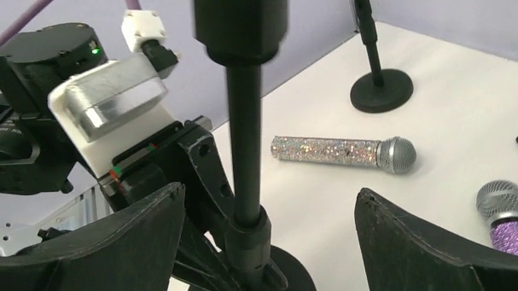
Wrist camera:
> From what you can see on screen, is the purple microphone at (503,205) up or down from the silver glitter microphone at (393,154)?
Down
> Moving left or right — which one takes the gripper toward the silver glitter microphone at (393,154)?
Right
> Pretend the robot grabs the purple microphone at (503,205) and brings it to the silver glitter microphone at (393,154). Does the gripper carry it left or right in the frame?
Left
